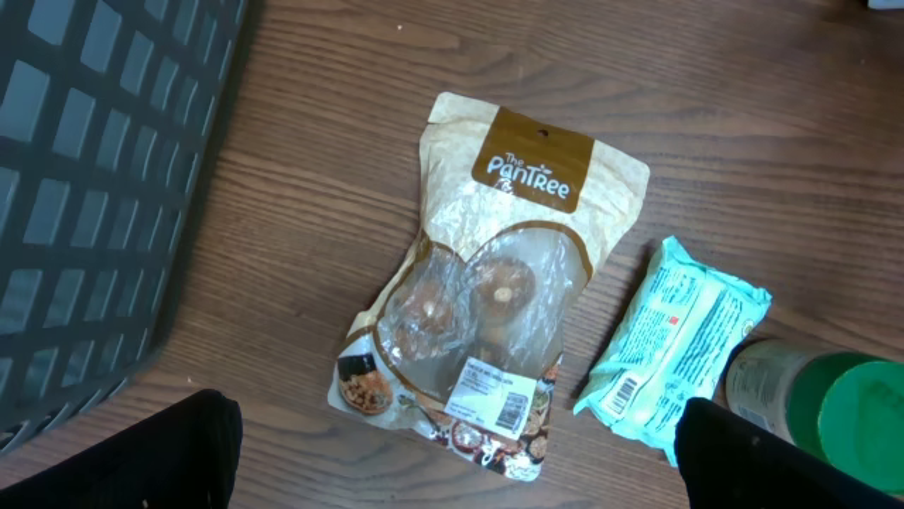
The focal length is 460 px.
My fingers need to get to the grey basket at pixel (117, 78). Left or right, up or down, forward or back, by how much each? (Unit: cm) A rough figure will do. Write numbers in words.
Left by fourteen centimetres / up by five centimetres / forward by thirteen centimetres.
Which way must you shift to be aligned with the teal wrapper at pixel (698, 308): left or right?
Right.
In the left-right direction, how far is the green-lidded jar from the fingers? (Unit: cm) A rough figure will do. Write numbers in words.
Right by eighteen centimetres.
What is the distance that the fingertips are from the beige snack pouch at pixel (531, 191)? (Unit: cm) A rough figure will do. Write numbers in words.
Twenty-one centimetres.
